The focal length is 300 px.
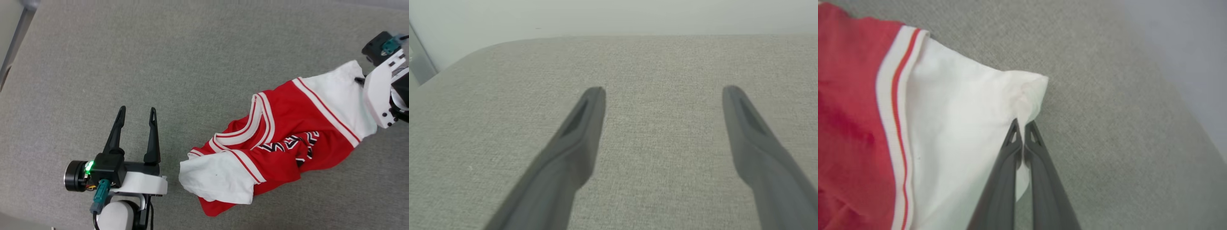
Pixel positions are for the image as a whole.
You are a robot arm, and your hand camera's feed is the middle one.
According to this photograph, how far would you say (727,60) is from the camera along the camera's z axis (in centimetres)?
31.6

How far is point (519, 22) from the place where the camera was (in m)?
0.71

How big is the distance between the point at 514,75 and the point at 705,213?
0.29m

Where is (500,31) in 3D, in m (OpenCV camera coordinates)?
(-0.265, -0.200, 0.741)

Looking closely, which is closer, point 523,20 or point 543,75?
point 543,75

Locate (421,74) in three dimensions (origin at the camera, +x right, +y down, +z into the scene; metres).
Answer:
(-0.493, -0.111, 0.856)

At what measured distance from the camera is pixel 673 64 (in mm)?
330

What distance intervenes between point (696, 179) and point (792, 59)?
0.20 metres

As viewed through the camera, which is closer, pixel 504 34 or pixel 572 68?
pixel 572 68

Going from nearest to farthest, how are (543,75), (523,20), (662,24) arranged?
(543,75) < (662,24) < (523,20)

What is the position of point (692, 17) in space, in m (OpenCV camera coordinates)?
(0.158, -0.199, 0.566)

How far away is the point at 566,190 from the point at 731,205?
5.68 inches

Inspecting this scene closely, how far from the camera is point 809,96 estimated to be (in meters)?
0.24

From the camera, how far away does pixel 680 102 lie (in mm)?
272

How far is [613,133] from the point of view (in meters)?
0.26

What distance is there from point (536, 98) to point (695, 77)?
0.557 feet

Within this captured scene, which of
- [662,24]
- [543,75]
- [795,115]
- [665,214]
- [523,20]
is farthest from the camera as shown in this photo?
[523,20]

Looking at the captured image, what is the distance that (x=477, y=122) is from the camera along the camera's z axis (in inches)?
12.68

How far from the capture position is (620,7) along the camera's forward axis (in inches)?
23.68

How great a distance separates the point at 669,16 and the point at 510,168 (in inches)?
17.59

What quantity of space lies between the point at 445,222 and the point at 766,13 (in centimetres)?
56.4

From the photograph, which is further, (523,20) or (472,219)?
(523,20)

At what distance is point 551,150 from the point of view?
0.08 meters
